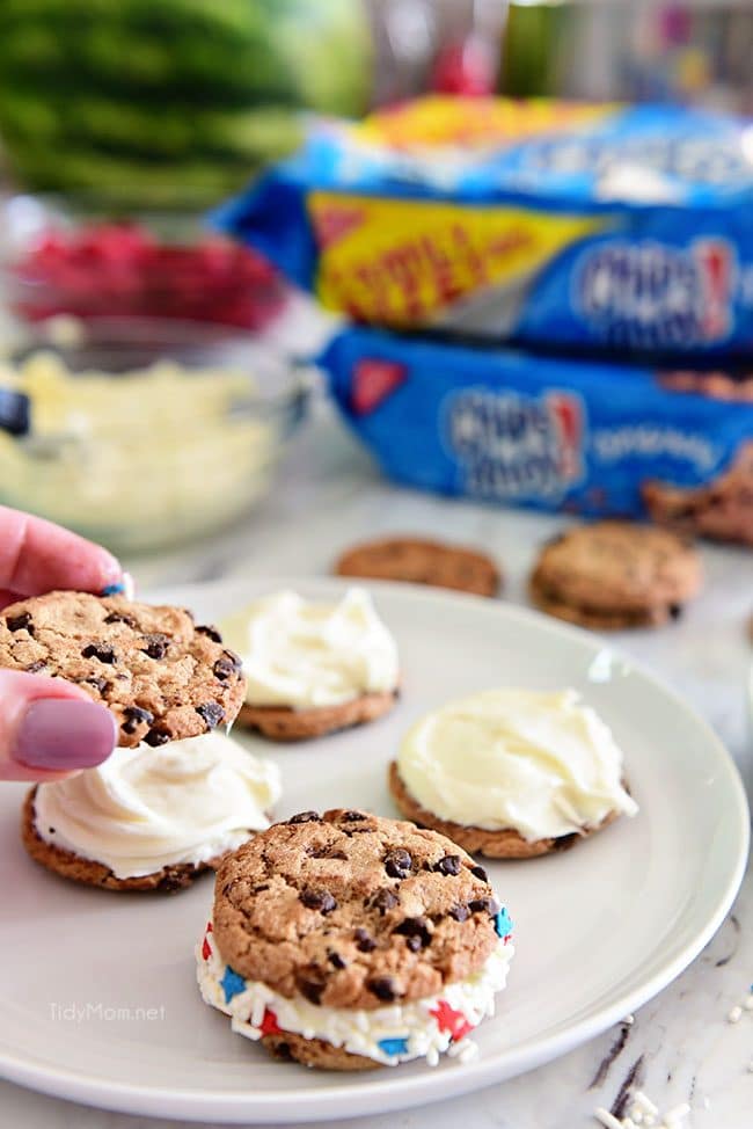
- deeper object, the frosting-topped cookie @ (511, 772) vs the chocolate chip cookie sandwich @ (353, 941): frosting-topped cookie
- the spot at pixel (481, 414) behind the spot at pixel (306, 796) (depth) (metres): 0.171
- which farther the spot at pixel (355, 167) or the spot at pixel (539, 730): spot at pixel (355, 167)
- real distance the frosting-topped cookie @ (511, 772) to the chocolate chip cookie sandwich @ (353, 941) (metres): 0.082
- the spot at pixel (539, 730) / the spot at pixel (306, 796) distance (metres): 0.057
